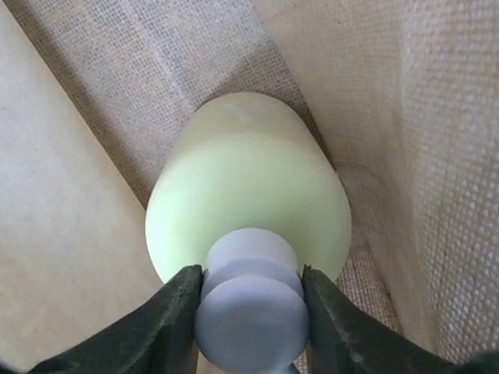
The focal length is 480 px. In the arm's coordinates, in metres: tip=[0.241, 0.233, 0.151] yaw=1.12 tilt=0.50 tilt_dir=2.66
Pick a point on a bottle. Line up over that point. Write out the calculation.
Bottle: pixel (250, 203)
Spot straight below the gripper: (251, 277)
Gap right in the image ≈ -0.001 m
Gap up in the image ≈ 0.020 m
Image right, in the arm's axes = (cos(yaw), sin(yaw)) = (cos(1.12), sin(1.12)) = (0.436, 0.900)
Image up, in the arm's axes = (-sin(yaw), cos(yaw)) = (-0.900, 0.436)
Move = gap right · image right + gap up · image up = -0.001 · (0.436, 0.900) + 0.020 · (-0.900, 0.436) = (-0.018, 0.008) m
Target = tip + move = (0.241, 0.233) + (-0.018, 0.008) = (0.223, 0.241) m
Length of the move = √((-0.018)² + 0.008²) = 0.01970 m
Lined up already (within 0.02 m)? 0.01970 < 0.02, so yes
